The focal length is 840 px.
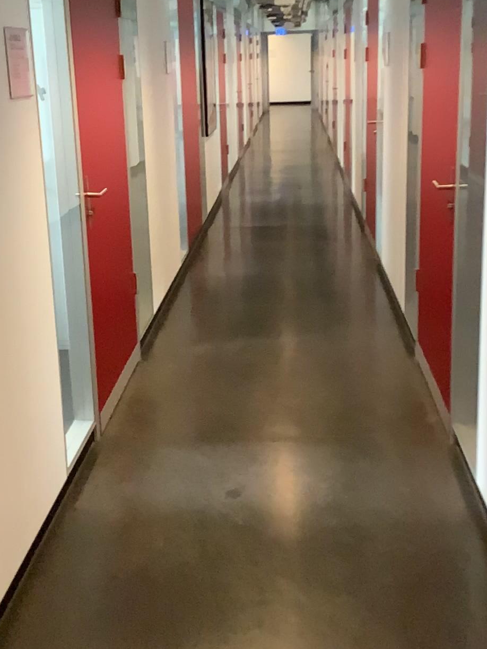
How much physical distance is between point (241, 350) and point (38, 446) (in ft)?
6.46

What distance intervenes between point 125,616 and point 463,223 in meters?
1.84

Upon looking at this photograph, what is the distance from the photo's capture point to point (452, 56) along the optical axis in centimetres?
352

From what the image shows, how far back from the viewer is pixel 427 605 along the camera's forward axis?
2598mm

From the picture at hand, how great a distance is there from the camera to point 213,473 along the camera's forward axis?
339cm

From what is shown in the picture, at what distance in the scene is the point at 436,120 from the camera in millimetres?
3829

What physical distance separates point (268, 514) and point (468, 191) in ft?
4.57

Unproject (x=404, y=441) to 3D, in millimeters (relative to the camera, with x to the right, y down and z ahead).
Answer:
(672, 488, 3615)

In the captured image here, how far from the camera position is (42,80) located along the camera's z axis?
3.06 m

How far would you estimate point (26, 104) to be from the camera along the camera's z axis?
2762 mm

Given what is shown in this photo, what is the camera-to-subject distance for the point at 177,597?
8.72ft

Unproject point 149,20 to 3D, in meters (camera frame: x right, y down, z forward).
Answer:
(-0.54, -1.76, 4.75)

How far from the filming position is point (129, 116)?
14.5 feet

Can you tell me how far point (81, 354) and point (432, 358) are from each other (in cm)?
170

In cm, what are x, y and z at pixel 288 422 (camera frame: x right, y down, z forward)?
(20, 43, 383)

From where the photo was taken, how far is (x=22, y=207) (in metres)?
2.73

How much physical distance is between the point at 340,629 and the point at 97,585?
2.50ft
